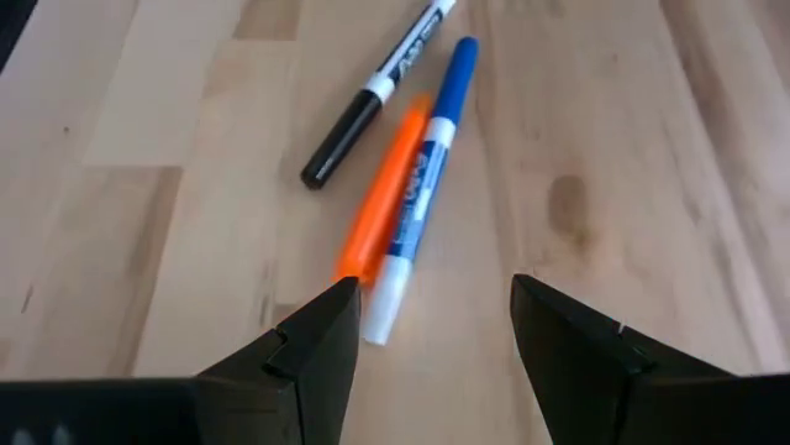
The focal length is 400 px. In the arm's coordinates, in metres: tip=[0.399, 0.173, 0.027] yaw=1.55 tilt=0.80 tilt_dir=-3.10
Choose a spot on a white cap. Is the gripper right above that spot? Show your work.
White cap: at (396, 270)
Spot straight below the gripper: (439, 316)
Error right in the image ~ -0.014 m
Error up in the image ~ 0.014 m
Image right, in the arm's axes = (cos(yaw), sin(yaw)) = (cos(1.55), sin(1.55)) = (0.021, 1.000)
Image up, in the arm's axes = (-sin(yaw), cos(yaw)) = (-1.000, 0.021)
Move = error right * image right + error up * image up = -0.014 * (0.021, 1.000) + 0.014 * (-1.000, 0.021) = (-0.014, -0.014) m
Target = tip + move = (0.399, 0.173) + (-0.014, -0.014) = (0.385, 0.159) m
Length of the move = sqrt((-0.014)**2 + (-0.014)**2) = 0.01980 m
Lined up (within 0.02 m)? 0.01980 < 0.02, so yes
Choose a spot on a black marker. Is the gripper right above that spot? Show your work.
Black marker: at (372, 98)
Spot straight below the gripper: (439, 316)
Error right in the image ~ -0.025 m
Error up in the image ~ 0.086 m
Image right, in the arm's axes = (cos(yaw), sin(yaw)) = (cos(1.55), sin(1.55)) = (0.021, 1.000)
Image up, in the arm's axes = (-sin(yaw), cos(yaw)) = (-1.000, 0.021)
Move = error right * image right + error up * image up = -0.025 * (0.021, 1.000) + 0.086 * (-1.000, 0.021) = (-0.087, -0.023) m
Target = tip + move = (0.399, 0.173) + (-0.087, -0.023) = (0.312, 0.150) m
Length of the move = sqrt((-0.087)**2 + (-0.023)**2) = 0.090 m
Lined up (within 0.02 m)? 0.090 >= 0.02, so no
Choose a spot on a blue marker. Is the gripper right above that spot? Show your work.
Blue marker: at (440, 134)
Spot straight below the gripper: (439, 316)
Error right in the image ~ 0.003 m
Error up in the image ~ 0.068 m
Image right, in the arm's axes = (cos(yaw), sin(yaw)) = (cos(1.55), sin(1.55)) = (0.021, 1.000)
Image up, in the arm's axes = (-sin(yaw), cos(yaw)) = (-1.000, 0.021)
Move = error right * image right + error up * image up = 0.003 * (0.021, 1.000) + 0.068 * (-1.000, 0.021) = (-0.068, 0.004) m
Target = tip + move = (0.399, 0.173) + (-0.068, 0.004) = (0.331, 0.177) m
Length of the move = sqrt((-0.068)**2 + 0.004**2) = 0.068 m
Lined up (within 0.02 m)? 0.068 >= 0.02, so no
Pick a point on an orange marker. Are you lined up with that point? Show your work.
Orange marker: at (365, 242)
Spot straight below the gripper: (439, 316)
Error right in the image ~ -0.025 m
Error up in the image ~ 0.023 m
Image right, in the arm's axes = (cos(yaw), sin(yaw)) = (cos(1.55), sin(1.55)) = (0.021, 1.000)
Image up, in the arm's axes = (-sin(yaw), cos(yaw)) = (-1.000, 0.021)
Move = error right * image right + error up * image up = -0.025 * (0.021, 1.000) + 0.023 * (-1.000, 0.021) = (-0.024, -0.025) m
Target = tip + move = (0.399, 0.173) + (-0.024, -0.025) = (0.375, 0.148) m
Length of the move = sqrt((-0.024)**2 + (-0.025)**2) = 0.035 m
Lined up (within 0.02 m)? 0.035 >= 0.02, so no
